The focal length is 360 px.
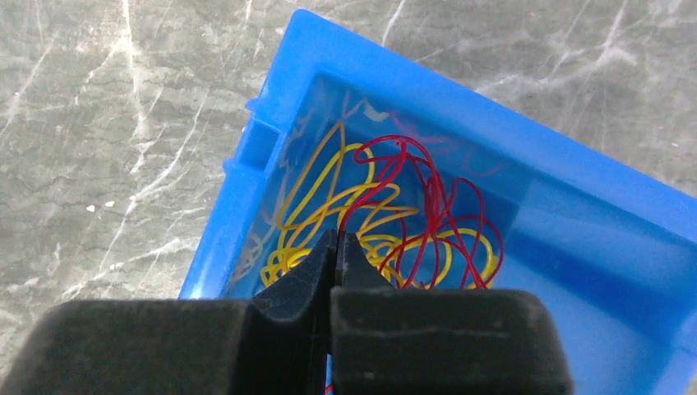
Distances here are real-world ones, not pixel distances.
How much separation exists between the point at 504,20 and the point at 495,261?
0.138 m

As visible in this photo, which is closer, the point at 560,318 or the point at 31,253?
the point at 560,318

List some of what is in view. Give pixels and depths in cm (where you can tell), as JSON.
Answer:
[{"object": "blue bin", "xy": [234, 206], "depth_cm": 9.4}, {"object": "red wire", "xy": [434, 206]}]

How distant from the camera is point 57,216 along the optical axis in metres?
0.199

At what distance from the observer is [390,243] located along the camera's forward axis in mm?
206

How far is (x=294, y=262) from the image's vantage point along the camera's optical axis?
200 millimetres

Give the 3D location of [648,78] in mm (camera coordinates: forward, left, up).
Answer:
(210, -175, 70)

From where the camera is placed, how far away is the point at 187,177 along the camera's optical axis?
201 mm

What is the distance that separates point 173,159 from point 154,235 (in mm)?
46

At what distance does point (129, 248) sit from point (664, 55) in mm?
333

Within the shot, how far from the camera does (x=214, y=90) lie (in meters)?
0.196

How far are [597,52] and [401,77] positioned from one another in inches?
7.11

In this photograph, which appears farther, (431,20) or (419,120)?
(431,20)

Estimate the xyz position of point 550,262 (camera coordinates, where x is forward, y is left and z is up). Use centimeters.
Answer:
(17.2, -9.5, -3.2)

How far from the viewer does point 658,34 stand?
0.207 meters

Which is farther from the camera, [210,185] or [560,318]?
[210,185]

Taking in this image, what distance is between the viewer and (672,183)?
22.0 cm

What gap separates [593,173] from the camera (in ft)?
0.320
